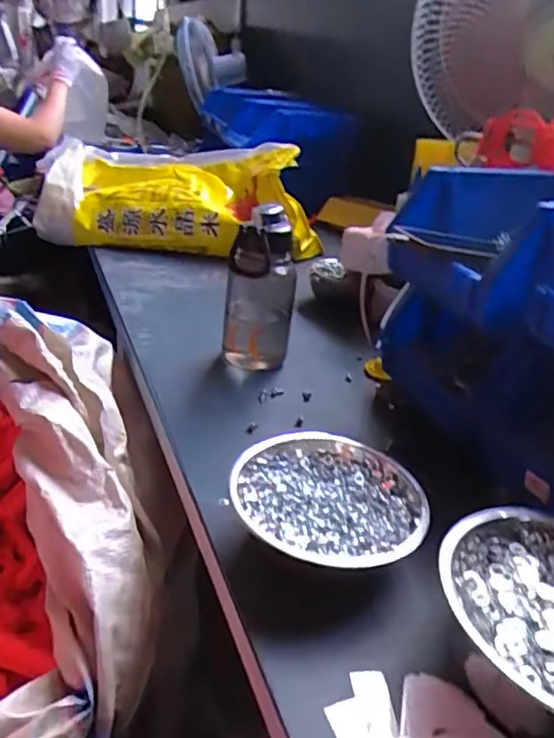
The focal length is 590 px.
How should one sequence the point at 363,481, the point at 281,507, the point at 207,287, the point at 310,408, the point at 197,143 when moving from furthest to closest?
the point at 197,143, the point at 207,287, the point at 310,408, the point at 363,481, the point at 281,507

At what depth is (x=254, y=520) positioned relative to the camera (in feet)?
1.596

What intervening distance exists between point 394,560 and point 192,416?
0.370 metres

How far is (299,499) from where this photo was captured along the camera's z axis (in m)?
0.514

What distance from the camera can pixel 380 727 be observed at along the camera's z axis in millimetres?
379

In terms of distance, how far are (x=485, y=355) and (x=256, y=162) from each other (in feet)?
2.687

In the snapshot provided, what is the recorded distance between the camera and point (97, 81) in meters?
1.477

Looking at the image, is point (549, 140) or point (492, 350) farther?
point (549, 140)

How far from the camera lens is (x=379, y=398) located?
30.59 inches

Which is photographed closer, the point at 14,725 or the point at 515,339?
the point at 14,725

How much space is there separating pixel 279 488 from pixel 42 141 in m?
1.298

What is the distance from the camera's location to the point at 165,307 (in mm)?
969

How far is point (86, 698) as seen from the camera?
506 mm

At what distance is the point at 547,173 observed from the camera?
78.0cm

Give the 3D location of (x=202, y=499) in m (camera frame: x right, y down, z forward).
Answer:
(-0.073, 0.127, 0.570)

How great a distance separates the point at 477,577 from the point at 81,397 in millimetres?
468

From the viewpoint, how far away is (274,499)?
0.512 meters

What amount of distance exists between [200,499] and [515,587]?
0.286 meters

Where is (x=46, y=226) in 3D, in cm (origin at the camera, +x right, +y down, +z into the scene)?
(-48.1, -29.6, 122.2)

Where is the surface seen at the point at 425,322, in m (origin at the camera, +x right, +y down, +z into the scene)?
(0.197, -0.062, 0.781)

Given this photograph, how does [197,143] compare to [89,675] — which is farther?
[197,143]

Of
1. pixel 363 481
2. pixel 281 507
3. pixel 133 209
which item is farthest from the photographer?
pixel 133 209

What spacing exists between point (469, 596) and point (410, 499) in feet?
0.376
